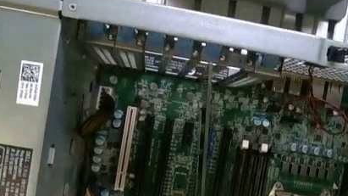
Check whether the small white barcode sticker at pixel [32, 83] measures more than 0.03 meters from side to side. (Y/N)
N.
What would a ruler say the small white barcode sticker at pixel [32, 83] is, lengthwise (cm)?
About 2.6 centimeters.
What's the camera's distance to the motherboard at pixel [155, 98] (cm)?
About 35.3 centimeters.
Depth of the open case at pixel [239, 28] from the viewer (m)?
About 0.202 meters.
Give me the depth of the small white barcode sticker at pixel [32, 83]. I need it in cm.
About 19.7 centimeters.
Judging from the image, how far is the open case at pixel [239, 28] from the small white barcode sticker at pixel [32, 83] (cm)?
About 12.9 centimeters.
